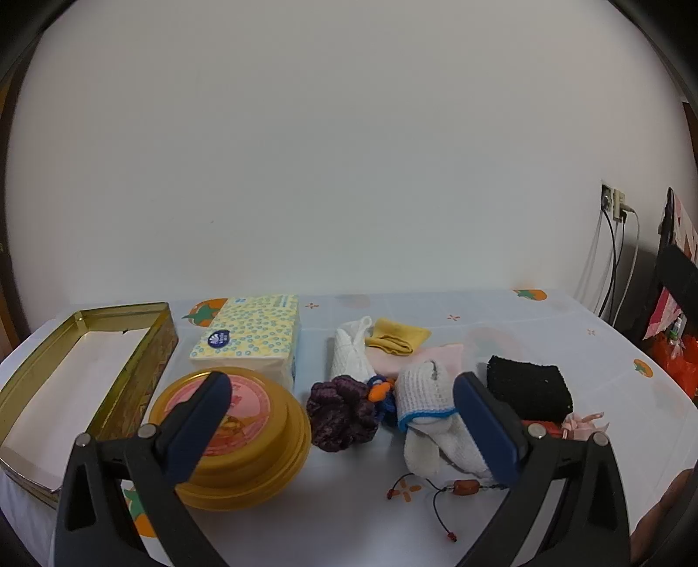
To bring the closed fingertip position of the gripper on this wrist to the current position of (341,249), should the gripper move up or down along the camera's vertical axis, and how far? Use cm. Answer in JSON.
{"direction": "up", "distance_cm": 11.2}

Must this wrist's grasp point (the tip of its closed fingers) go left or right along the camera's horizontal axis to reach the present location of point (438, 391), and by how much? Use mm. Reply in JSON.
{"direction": "right", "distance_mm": 70}

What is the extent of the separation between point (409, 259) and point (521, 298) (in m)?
0.247

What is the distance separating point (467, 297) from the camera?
443mm

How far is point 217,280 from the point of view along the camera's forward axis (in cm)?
41.4

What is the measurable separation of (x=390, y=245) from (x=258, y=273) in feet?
0.715

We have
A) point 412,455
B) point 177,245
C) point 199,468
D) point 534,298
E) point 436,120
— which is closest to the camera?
point 199,468

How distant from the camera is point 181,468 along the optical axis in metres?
0.058

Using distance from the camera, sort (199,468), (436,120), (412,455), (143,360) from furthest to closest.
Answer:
1. (436,120)
2. (143,360)
3. (412,455)
4. (199,468)

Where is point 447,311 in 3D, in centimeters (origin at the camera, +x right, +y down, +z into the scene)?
(16.4, 2.0, 39.0)

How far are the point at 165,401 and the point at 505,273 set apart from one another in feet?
1.854

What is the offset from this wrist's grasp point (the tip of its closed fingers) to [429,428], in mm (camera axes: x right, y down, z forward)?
(61, 55, 32)

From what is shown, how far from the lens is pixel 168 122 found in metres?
0.289

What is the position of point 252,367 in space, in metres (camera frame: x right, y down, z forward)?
(-0.072, 0.056, 0.204)

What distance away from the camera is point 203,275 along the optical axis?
0.407 metres

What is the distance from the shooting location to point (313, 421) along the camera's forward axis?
18.6 cm

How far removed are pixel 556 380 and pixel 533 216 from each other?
0.366 m

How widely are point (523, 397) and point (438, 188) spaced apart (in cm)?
33.0

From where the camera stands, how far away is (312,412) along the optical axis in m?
0.190

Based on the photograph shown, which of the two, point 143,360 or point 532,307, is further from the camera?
point 532,307

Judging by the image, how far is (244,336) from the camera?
0.733 ft

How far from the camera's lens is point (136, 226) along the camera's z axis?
0.354 m

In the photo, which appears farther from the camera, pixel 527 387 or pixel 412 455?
pixel 527 387

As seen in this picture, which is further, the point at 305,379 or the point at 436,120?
the point at 436,120

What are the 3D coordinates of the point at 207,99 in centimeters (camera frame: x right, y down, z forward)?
(-20.3, -30.3, 28.5)

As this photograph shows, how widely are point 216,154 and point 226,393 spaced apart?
37.3 centimetres

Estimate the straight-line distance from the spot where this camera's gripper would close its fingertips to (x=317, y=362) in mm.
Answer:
153
